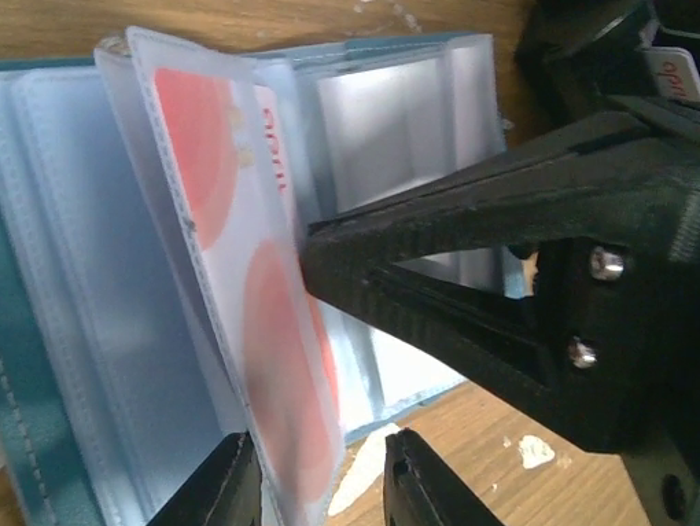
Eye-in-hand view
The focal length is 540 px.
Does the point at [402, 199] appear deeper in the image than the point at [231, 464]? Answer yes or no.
yes
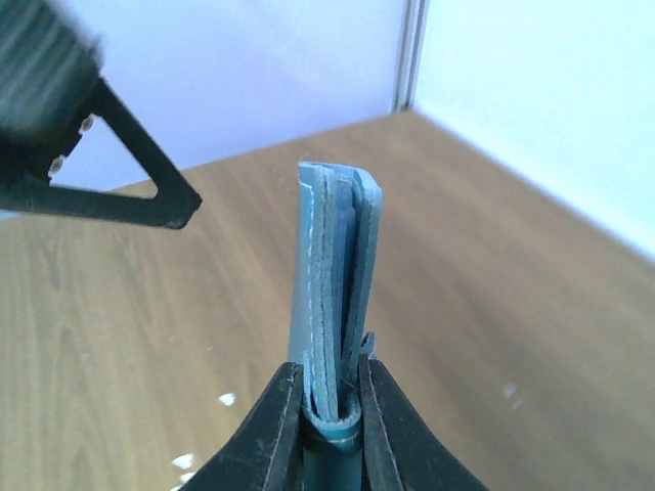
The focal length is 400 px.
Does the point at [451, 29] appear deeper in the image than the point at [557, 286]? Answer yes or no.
yes
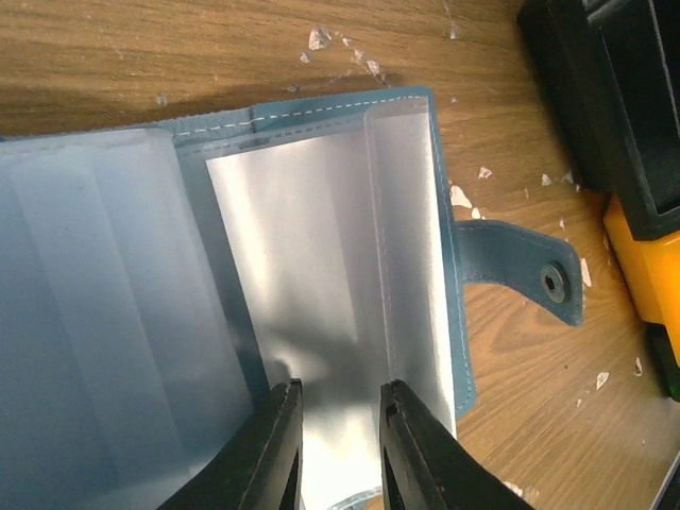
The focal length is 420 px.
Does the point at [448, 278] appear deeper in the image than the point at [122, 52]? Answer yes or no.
yes
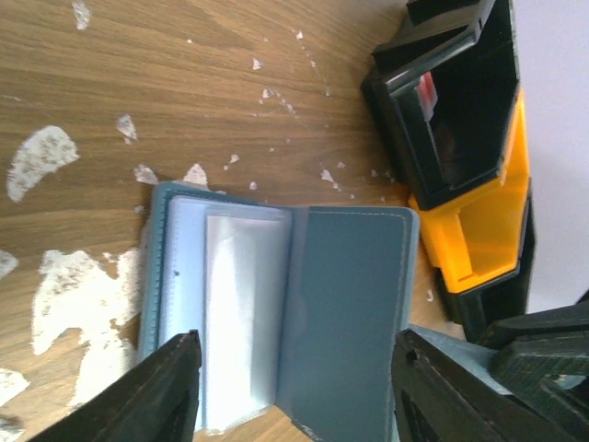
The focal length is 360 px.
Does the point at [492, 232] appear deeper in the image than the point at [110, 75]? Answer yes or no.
yes
